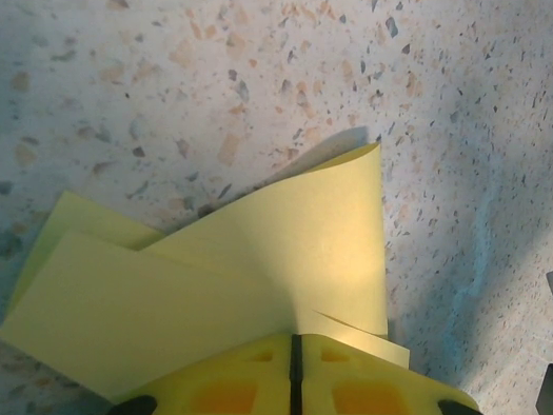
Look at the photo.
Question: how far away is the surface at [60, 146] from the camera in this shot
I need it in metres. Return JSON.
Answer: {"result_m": 0.054}

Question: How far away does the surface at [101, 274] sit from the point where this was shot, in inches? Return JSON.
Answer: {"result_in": 2.4}

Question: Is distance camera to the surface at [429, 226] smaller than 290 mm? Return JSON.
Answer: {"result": true}

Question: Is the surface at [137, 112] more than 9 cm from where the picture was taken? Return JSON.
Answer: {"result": false}

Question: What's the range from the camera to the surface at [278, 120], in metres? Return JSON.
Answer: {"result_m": 0.076}

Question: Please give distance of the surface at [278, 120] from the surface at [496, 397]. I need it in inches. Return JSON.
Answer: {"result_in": 8.9}

